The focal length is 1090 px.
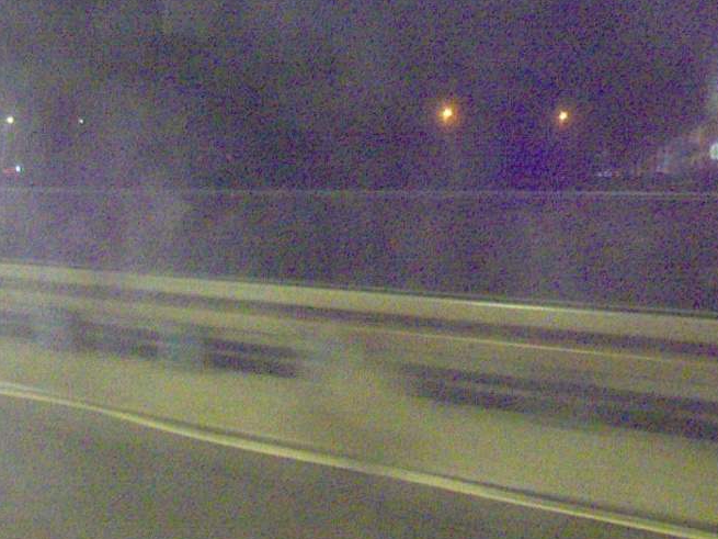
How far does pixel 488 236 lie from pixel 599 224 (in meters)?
0.93

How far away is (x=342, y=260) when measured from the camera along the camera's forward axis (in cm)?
1003

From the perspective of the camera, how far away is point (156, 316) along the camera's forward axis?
723cm

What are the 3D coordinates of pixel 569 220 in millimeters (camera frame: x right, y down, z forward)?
(1567, -387, 8837)

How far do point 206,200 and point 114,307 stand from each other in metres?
3.57

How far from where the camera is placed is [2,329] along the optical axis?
31.0 feet

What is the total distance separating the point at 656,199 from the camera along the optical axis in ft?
27.7

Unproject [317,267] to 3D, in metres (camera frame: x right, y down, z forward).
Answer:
(-0.42, -0.02, 10.14)

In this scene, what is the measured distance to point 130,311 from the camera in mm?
7445

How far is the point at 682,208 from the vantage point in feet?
27.6

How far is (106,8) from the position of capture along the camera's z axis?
2.36 m

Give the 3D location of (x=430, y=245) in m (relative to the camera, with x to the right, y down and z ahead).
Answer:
(0.56, -0.21, 9.61)

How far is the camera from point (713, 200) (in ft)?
27.2

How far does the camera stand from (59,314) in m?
7.94
